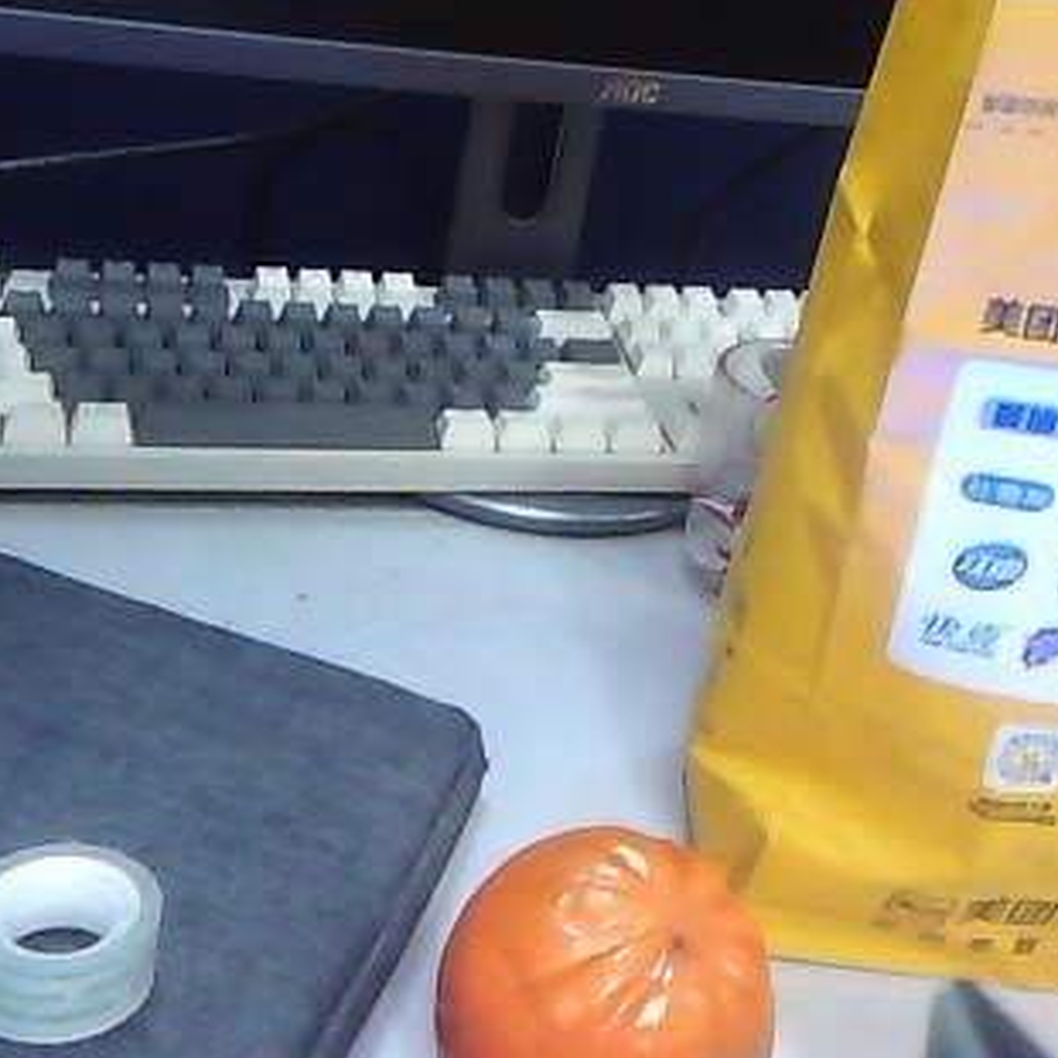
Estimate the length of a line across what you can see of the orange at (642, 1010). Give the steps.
Actual size ≈ 7.4 cm
Edge pixels: (438, 1010), (773, 1010)
Size in the image = 773 - 438 = 335 px
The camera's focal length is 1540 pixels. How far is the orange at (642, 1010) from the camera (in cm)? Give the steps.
Depth = focal length * actual size / size in the image = 1540 * 7.4 / 335 = 34.0 cm
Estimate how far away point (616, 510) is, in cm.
63.8
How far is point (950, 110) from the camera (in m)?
0.32
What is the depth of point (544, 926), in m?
0.34
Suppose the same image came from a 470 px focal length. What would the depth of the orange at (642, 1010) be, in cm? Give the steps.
Depth = focal length * actual size / size in the image = 470 * 7.4 / 335 = 10.4 cm
